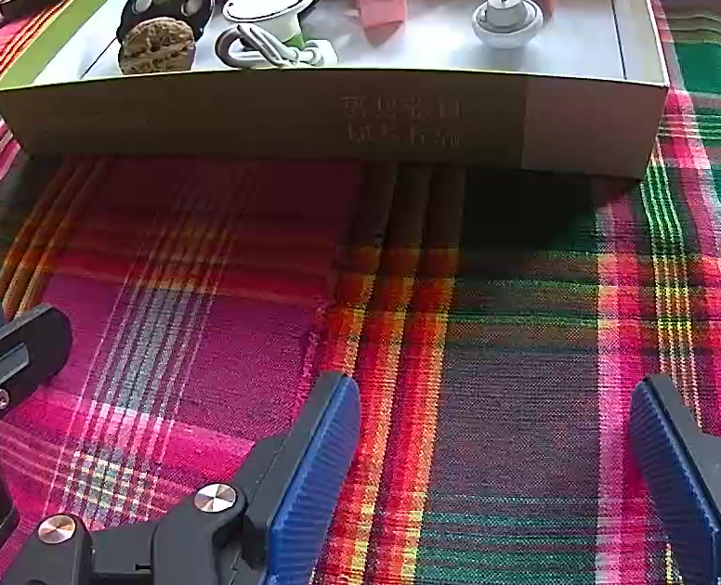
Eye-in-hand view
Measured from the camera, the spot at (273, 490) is 3 inches away.
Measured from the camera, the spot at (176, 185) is 7 inches away.
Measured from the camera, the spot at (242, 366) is 6 inches away.
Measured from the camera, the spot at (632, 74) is 7 inches away.
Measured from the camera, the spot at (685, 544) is 3 inches away.
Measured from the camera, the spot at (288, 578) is 3 inches away.
